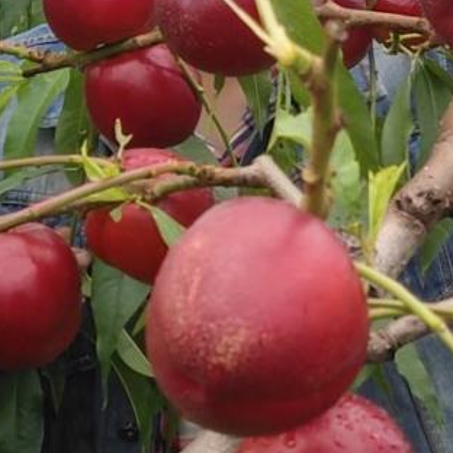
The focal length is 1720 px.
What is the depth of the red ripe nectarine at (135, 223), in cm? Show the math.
Edge pixels: (177, 153), (96, 259)
Real size: about 7.6 cm
Size in pixels = sqrt((177 - 96)^2 + (259 - 153)^2) = 133 px
Distance = focal length * real size / size in pixels = 1720 * 7.6 / 133 = 98.3 cm
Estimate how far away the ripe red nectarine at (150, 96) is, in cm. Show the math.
Edge pixels: (84, 100), (200, 100)
Real size: about 6.9 cm
Size in pixels = 200 - 84 = 116 px
Distance = focal length * real size / size in pixels = 1720 * 6.9 / 116 = 102.3 cm
